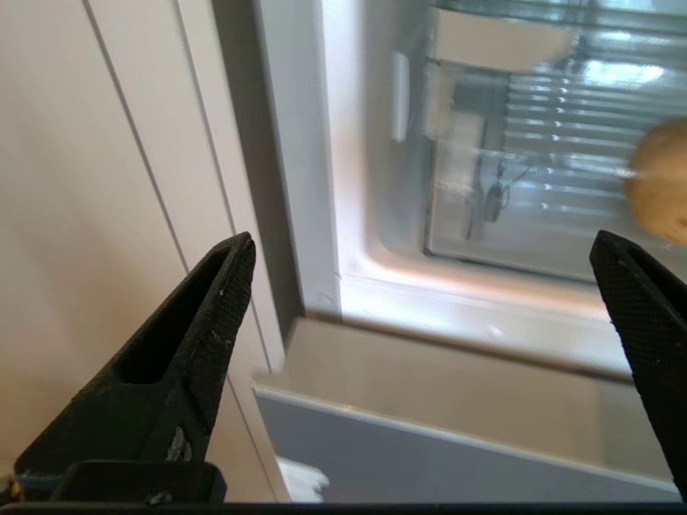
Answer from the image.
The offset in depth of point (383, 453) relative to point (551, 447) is 2.3 in.
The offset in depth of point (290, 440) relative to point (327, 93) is 4.9 in.
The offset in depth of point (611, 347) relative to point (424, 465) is -2.3 in.
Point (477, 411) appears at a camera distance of 12.0 in.
